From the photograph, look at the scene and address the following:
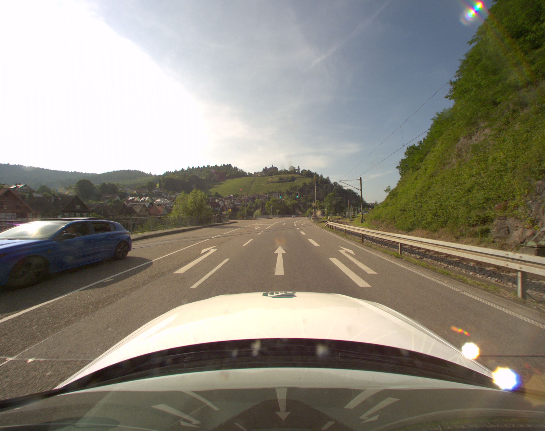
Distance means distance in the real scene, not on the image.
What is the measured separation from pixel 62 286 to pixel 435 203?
66.1ft

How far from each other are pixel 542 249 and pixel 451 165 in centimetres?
1470

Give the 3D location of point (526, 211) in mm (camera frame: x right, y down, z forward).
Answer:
(11409, -122, 9291)

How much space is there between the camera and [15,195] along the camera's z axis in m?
53.1

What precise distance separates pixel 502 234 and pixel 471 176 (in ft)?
19.7

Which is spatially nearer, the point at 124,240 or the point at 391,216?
the point at 124,240

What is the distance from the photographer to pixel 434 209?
49.9ft

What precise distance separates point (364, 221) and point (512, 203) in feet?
77.1

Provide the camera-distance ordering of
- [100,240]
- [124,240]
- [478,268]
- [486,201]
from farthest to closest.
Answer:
[486,201], [124,240], [100,240], [478,268]

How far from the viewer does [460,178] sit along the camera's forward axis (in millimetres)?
15513

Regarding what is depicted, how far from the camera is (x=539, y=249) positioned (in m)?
7.81

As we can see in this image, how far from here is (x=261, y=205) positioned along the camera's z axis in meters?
77.2

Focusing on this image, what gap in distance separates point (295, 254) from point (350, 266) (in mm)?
2469

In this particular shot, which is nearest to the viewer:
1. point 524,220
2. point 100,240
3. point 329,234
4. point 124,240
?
point 100,240

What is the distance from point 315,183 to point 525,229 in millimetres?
42729

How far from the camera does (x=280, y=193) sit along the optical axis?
50.2 meters

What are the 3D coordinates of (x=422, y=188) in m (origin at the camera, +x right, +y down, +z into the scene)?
(14.34, -2.48, 19.95)

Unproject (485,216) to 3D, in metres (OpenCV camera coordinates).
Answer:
(11.26, 0.11, 10.98)

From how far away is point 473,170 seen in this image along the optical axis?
14.3 m

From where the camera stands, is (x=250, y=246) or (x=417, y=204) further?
(x=417, y=204)

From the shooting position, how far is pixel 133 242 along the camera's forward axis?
25.3 ft

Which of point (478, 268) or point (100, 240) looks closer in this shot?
point (478, 268)

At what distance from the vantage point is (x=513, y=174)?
1108 cm
